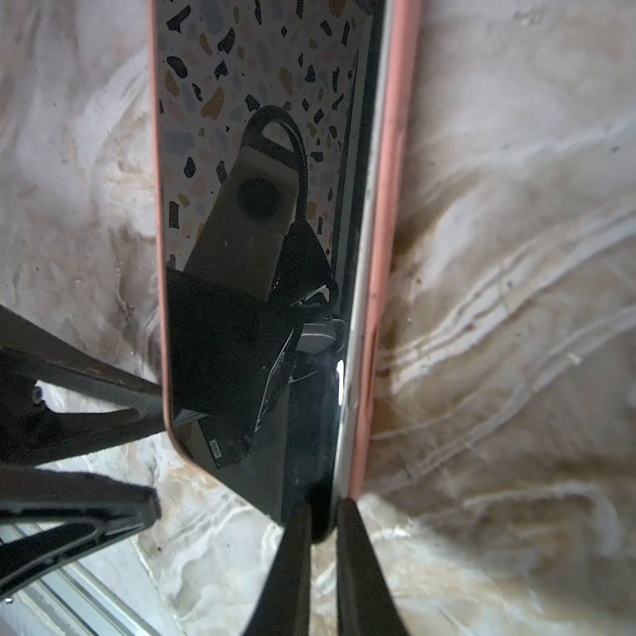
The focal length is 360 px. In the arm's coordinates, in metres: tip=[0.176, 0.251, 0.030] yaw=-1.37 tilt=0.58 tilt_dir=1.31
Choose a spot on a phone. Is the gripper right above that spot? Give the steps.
Phone: pixel (280, 80)
Where the gripper would land: (349, 481)
Offset right in the image: about -0.014 m
Offset up in the image: about 0.102 m
Image right, in the arm's axes = (cos(yaw), sin(yaw)) = (cos(-1.37), sin(-1.37)) = (0.199, -0.980)
Image up, in the arm's axes = (-sin(yaw), cos(yaw)) = (0.980, 0.199)
Move = offset right * image right + offset up * image up = -0.014 * (0.199, -0.980) + 0.102 * (0.980, 0.199) = (0.097, 0.034) m
Goal = tip + move = (0.176, 0.251) + (0.097, 0.034) = (0.273, 0.285) m
Length of the move = sqrt(0.097^2 + 0.034^2) = 0.103 m
Lined up (within 0.02 m)? 0.103 >= 0.02, so no
